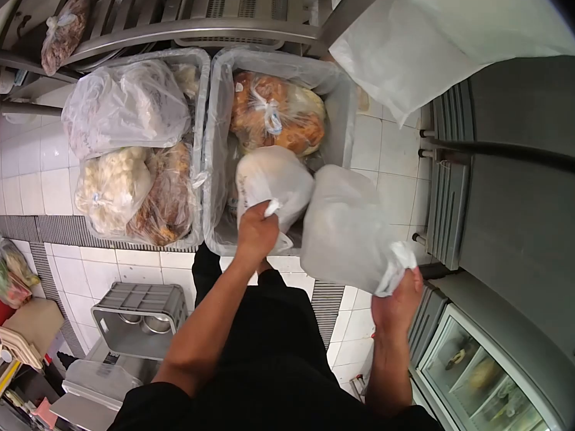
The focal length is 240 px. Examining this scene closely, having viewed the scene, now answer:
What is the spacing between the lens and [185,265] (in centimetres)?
122.5

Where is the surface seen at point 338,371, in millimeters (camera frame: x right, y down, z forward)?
(480, 1333, 1700)

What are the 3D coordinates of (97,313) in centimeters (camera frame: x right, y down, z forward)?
(-105.9, 54.7, 92.7)

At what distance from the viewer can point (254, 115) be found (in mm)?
582

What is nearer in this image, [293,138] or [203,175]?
[203,175]

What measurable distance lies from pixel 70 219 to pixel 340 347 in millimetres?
2101

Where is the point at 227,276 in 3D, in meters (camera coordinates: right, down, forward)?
(-0.095, 0.097, 0.363)

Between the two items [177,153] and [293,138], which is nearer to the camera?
[177,153]

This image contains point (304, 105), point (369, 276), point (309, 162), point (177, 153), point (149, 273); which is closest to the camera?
point (369, 276)

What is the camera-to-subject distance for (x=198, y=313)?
13.47 inches

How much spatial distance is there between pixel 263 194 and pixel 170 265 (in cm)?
100.8

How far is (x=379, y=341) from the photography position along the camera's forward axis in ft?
1.028

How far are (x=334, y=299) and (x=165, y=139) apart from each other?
1.341m

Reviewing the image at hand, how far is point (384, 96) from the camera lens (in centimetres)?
46.8

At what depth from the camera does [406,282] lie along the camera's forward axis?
0.278 metres

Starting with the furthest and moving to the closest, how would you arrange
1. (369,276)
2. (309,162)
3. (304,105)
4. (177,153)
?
(309,162)
(304,105)
(177,153)
(369,276)

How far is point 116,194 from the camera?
0.459 m

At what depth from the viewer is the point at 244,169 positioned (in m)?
0.535

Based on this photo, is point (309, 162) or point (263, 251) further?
point (309, 162)

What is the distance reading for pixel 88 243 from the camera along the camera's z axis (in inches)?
42.77

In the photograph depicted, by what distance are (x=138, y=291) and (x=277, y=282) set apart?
0.822 m

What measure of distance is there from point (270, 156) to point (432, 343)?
133.4 centimetres

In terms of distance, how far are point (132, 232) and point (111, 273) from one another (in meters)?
1.018
